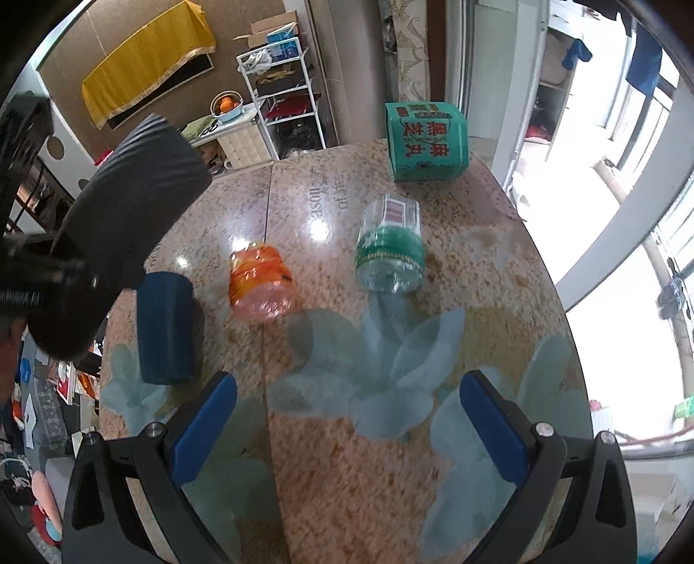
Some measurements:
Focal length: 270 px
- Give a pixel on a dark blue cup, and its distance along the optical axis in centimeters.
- 166,326, 22.4 cm
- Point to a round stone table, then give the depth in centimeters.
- 477,269, 26.0 cm
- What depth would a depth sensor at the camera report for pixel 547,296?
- 23.4 cm
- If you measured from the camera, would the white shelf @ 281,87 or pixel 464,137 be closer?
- pixel 464,137
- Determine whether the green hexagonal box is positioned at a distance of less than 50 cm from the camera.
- yep
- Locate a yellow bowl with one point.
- not in this picture
